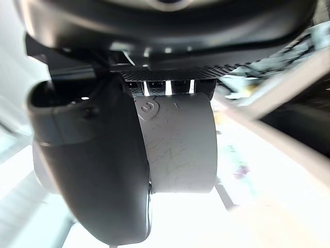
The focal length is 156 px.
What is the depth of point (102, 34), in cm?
4.3
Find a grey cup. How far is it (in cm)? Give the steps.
Position in the image: (178, 149)
Edge pixels: (173, 95), (180, 192)
Span in the image = sqrt((180 - 173)**2 + (192 - 95)**2) = 97 px
Real span ~ 5.8 cm
Distance from the camera = focal length * real span / span in the image = 156 * 5.8 / 97 = 9.3 cm
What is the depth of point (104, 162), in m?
0.053
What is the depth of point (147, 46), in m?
0.046
